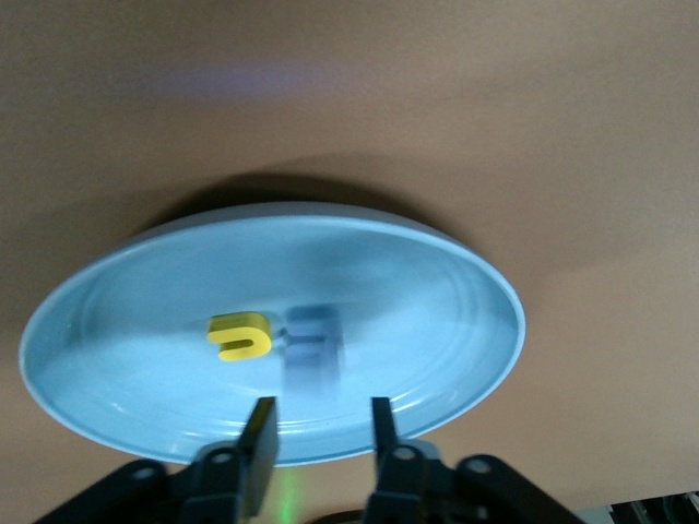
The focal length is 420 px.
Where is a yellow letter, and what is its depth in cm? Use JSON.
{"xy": [239, 335], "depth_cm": 17.0}
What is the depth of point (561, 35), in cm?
10.9
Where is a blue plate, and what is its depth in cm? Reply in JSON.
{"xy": [459, 318], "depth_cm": 19.1}
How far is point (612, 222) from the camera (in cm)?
16.4
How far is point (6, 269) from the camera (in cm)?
14.5
